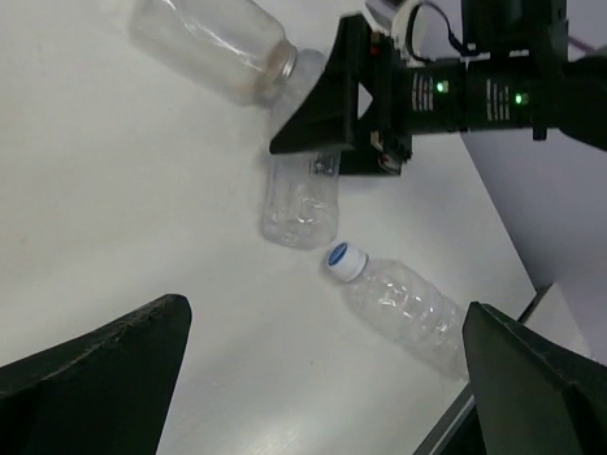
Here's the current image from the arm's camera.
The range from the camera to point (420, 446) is 486mm.
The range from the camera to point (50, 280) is 341mm.
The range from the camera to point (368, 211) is 547mm.
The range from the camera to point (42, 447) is 82mm.
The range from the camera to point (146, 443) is 122mm.
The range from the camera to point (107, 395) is 103mm.
